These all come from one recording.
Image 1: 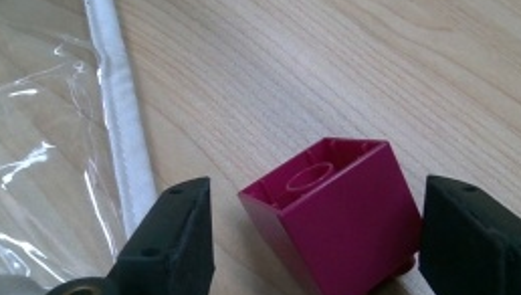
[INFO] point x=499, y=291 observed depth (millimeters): 66
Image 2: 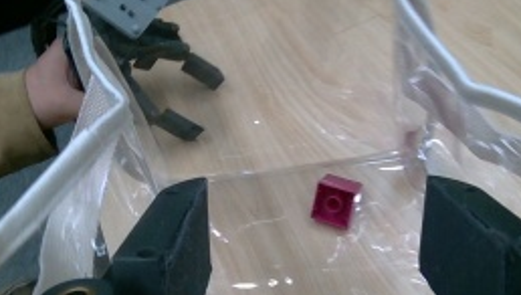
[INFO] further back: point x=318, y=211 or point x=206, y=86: point x=206, y=86
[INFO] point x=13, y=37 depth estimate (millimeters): 1657
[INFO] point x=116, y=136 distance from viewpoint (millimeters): 181
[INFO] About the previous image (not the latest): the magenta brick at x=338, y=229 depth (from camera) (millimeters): 100
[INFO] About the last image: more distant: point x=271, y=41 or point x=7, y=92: point x=271, y=41
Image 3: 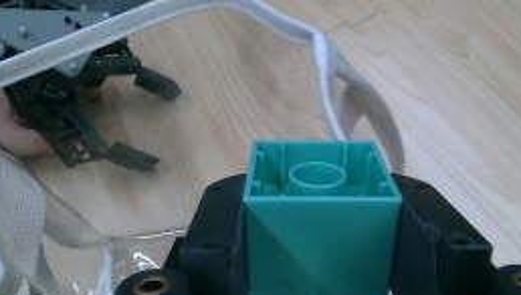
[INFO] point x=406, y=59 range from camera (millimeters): 413
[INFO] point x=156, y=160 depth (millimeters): 384
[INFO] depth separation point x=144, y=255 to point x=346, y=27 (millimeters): 90
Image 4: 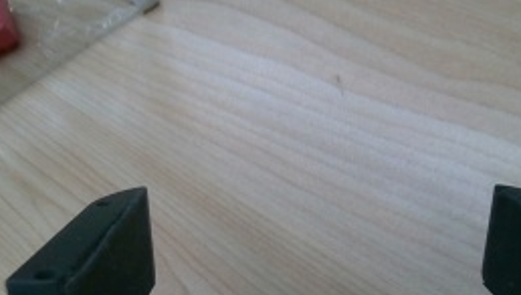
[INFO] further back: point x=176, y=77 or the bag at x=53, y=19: bag at x=53, y=19
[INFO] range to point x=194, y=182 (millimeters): 168
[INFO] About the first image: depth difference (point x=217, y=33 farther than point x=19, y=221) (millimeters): 38
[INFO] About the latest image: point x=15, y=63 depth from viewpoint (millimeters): 215
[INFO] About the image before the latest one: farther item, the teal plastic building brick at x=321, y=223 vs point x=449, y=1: point x=449, y=1
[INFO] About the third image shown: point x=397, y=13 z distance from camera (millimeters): 444
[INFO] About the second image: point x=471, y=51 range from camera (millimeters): 441
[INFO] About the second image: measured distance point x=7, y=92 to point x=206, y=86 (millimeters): 184
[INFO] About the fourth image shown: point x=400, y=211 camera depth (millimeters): 147
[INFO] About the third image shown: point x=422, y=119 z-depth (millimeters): 379
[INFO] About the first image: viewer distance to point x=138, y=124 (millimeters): 146
